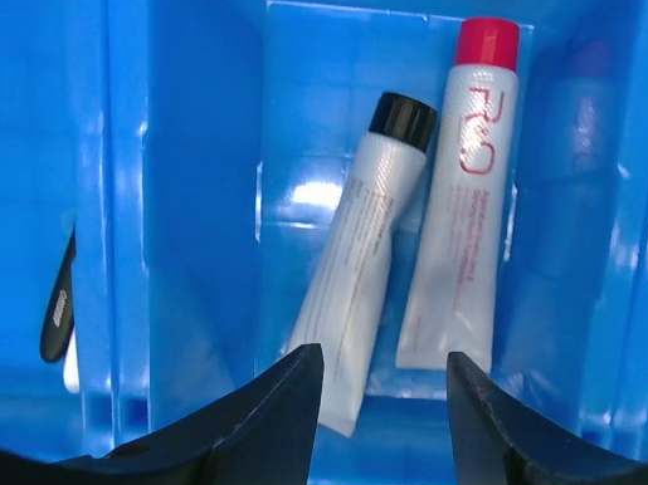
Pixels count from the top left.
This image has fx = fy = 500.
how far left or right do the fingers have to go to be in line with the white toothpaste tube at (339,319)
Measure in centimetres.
Left: 2.3 centimetres.
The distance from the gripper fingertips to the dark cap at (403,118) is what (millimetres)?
About 114 millimetres.
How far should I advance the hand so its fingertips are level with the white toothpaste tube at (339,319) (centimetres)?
About 5.5 centimetres.
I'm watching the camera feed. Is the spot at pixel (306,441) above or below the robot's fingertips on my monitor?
Below.
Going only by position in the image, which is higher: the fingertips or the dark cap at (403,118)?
The dark cap at (403,118).
